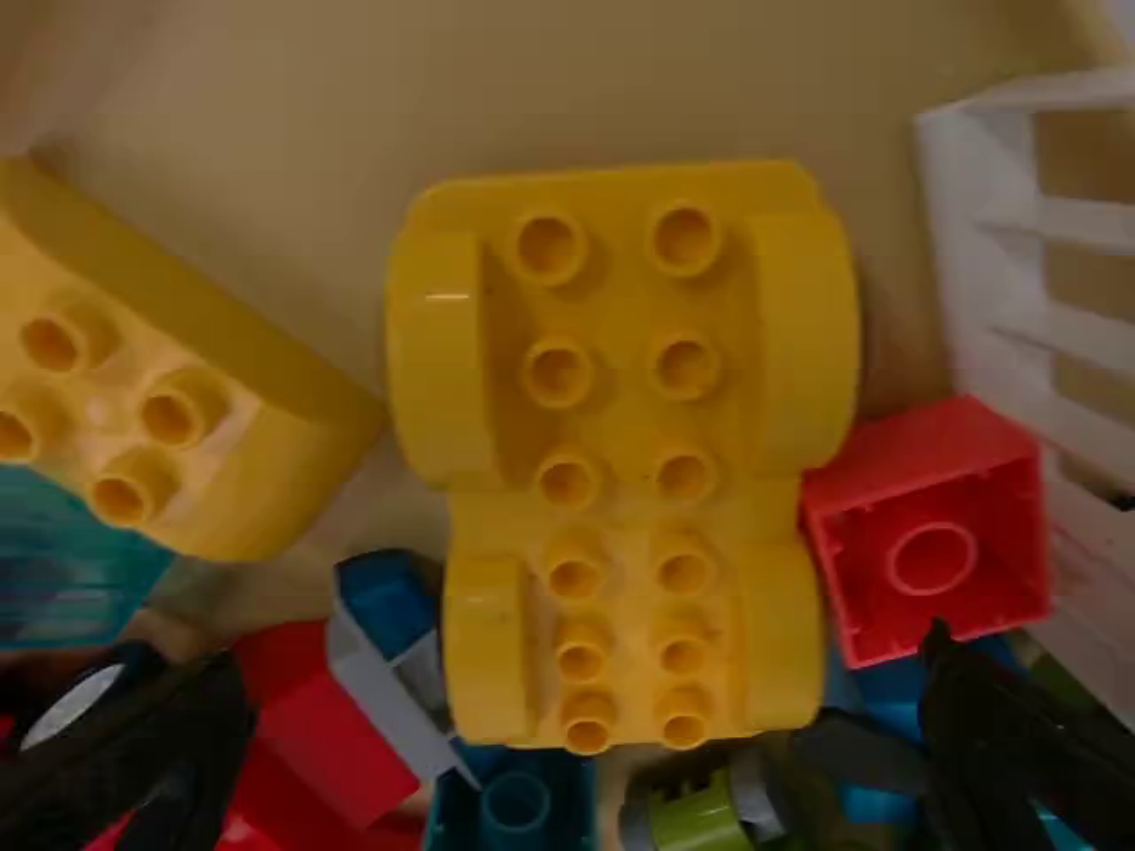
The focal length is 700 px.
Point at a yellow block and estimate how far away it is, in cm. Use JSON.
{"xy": [162, 392], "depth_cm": 9.0}
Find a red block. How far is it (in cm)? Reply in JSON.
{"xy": [931, 541], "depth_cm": 10.8}
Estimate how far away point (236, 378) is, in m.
0.094
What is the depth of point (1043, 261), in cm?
10.6
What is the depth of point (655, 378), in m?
0.089
